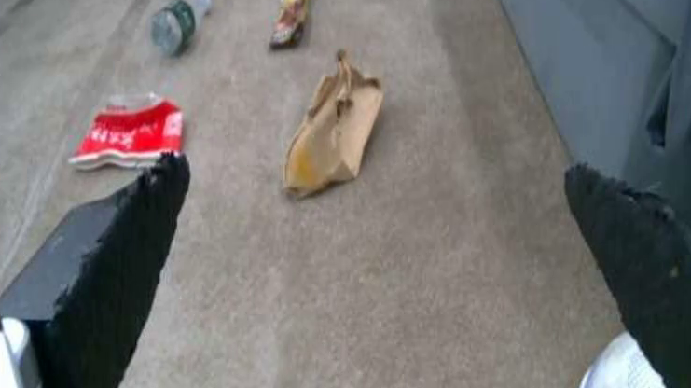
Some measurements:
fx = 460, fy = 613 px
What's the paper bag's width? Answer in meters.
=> 0.089 m.
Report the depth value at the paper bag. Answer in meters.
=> 0.587 m.
